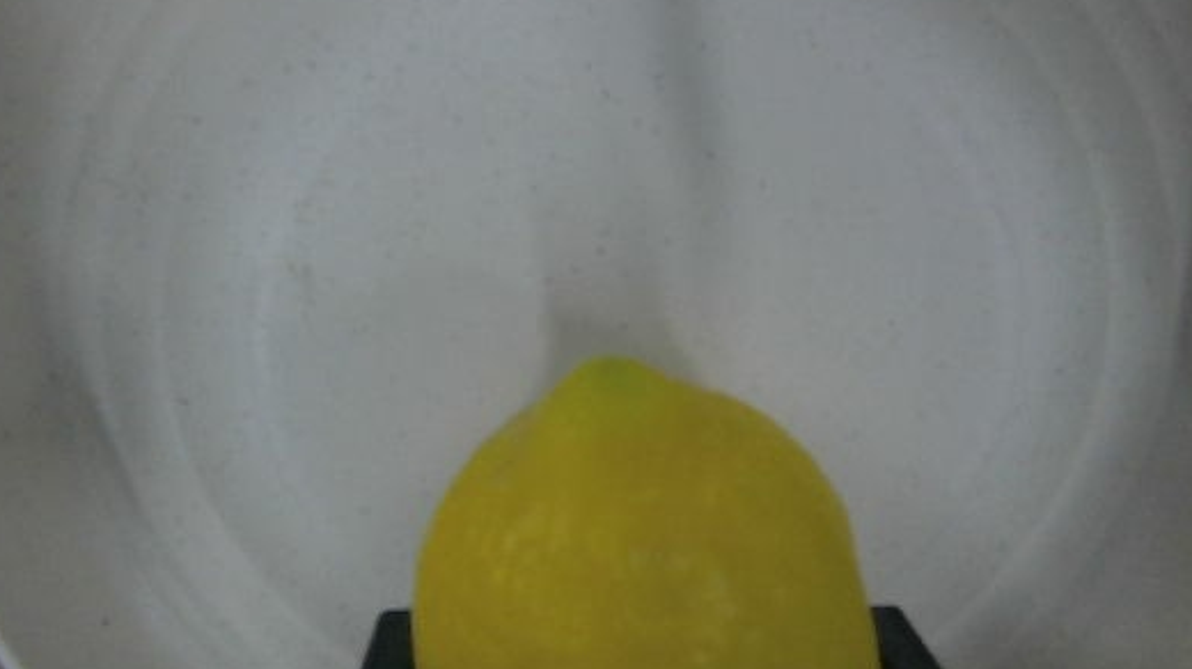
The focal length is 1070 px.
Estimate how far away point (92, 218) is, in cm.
14.9
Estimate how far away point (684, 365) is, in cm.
16.4
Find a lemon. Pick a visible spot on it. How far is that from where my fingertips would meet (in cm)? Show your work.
Where the fingertips would meet: pixel (637, 661), depth ~ 16.0 cm
Lemon: pixel (642, 638), depth ~ 11.5 cm
Forward = object depth - fingertip depth = 11.5 - 16.0 = -4.5 cm
Right of the fingertips ~ -0.3 cm
Down from the fingertips ~ -1.9 cm
Total distance = sqrt(forward**2 + right**2 + down**2) = sqrt((-4.5)**2 + (-0.3)**2 + (-1.9)**2) = 4.9 cm
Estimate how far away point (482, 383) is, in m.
0.165
